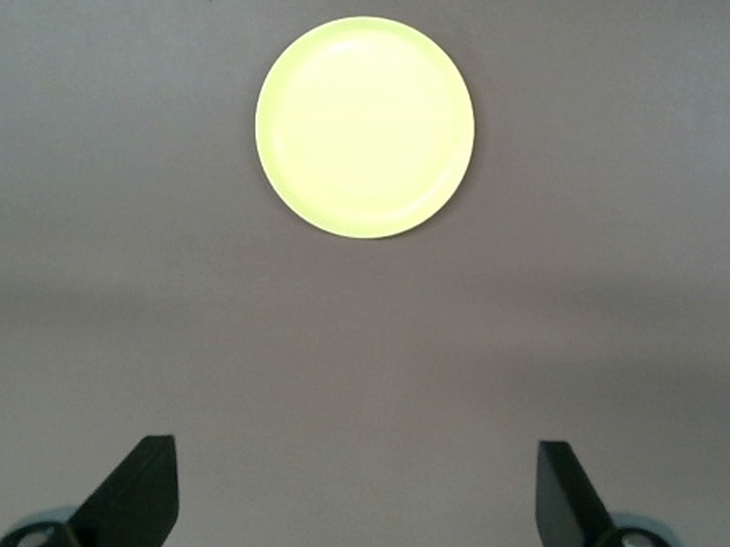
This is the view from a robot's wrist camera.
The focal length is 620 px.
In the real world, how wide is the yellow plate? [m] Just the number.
0.184
